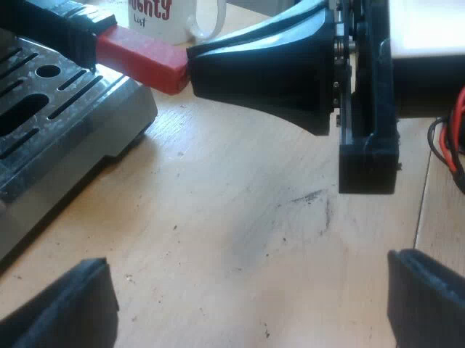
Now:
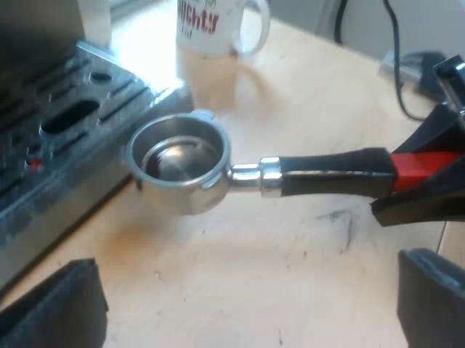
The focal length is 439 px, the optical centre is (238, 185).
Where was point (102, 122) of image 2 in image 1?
[52, 119]
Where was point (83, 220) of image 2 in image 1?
[41, 226]
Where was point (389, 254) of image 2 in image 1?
[370, 230]
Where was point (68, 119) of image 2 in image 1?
[15, 119]
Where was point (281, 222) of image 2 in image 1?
[256, 209]
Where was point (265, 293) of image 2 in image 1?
[246, 285]
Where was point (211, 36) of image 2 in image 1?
[166, 22]
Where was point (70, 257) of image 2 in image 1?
[31, 268]
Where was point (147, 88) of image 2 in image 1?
[99, 77]
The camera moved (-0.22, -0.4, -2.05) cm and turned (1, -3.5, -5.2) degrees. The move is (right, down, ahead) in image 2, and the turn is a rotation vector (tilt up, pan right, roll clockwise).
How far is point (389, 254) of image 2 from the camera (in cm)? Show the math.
Same point in image 1: (370, 230)
Lens distortion: small
Without the rotation = (370, 230) rotated by (-1, 3.5, 5.2) degrees = (395, 252)
Parallax in x = 395 - 389 = 6 px, too small to triangulate
Estimated depth ≈ 37.7 cm
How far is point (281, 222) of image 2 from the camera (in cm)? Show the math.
Same point in image 1: (256, 209)
Lens distortion: small
Without the rotation = (256, 209) rotated by (-1, 3.5, 5.2) degrees = (280, 220)
Parallax in y = 220 - 222 = -2 px, too small to triangulate
Estimated depth ≈ 38.2 cm
